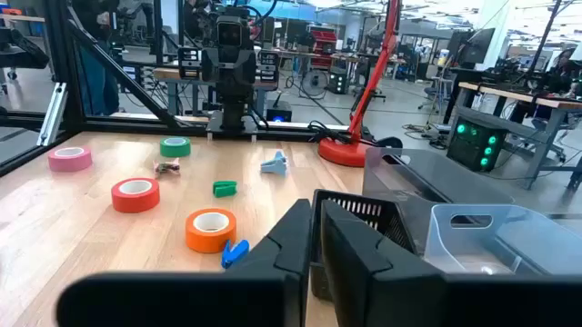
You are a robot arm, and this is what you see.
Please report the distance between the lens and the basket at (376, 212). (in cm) Roughly 40 centimetres from the viewpoint.
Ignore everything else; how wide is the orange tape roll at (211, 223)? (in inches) About 2 inches.
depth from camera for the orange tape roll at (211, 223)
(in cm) Looks like 38 centimetres.
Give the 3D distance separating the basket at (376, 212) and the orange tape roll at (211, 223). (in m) Roughly 0.22 metres in a straight line.
